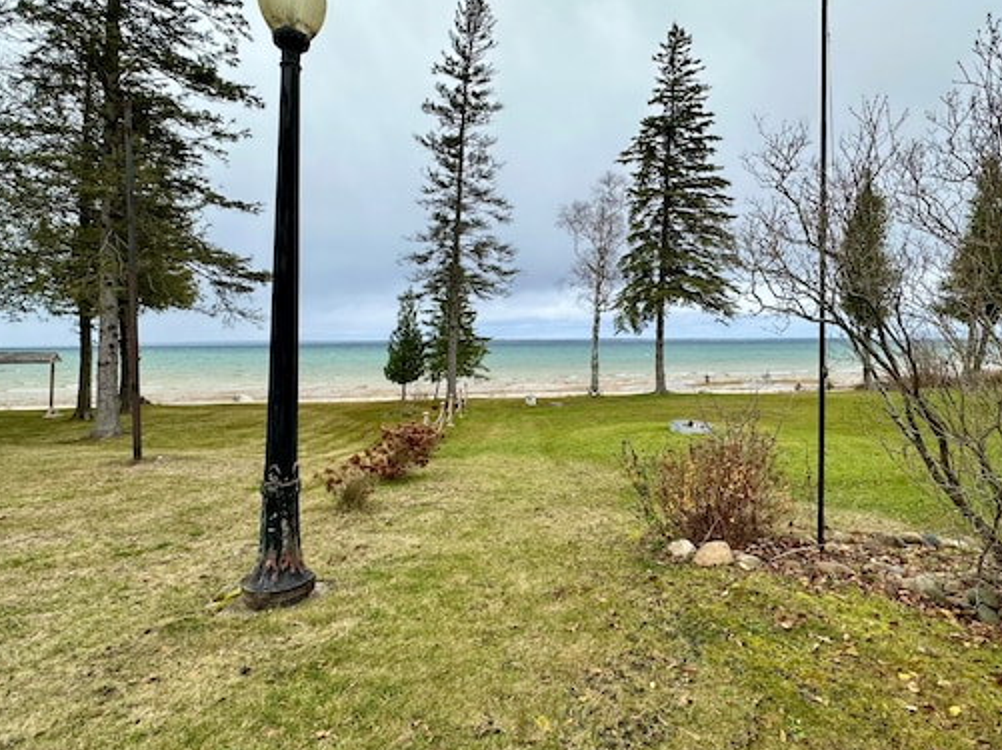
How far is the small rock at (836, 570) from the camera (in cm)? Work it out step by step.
Opposite edges: (813, 563), (854, 576)
Physical size ≈ 30.3 cm
Size in the image = sqrt((854 - 813)^2 + (576 - 563)^2) = 43 px
Focal length ≈ 530 px
Depth = focal length * physical size / size in the image = 530 * 30.3 / 43 = 373.5 cm
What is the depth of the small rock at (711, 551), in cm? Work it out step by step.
Opposite edges: (692, 558), (734, 554)
Physical size ≈ 30.8 cm
Size in the image = sqrt((734 - 692)^2 + (558 - 554)^2) = 42 px
Depth = focal length * physical size / size in the image = 530 * 30.8 / 42 = 388.7 cm
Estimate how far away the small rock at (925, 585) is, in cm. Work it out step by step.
Opposite edges: (904, 580), (946, 592)
Physical size ≈ 28.0 cm
Size in the image = sqrt((946 - 904)^2 + (592 - 580)^2) = 44 px
Depth = focal length * physical size / size in the image = 530 * 28.0 / 44 = 337.3 cm
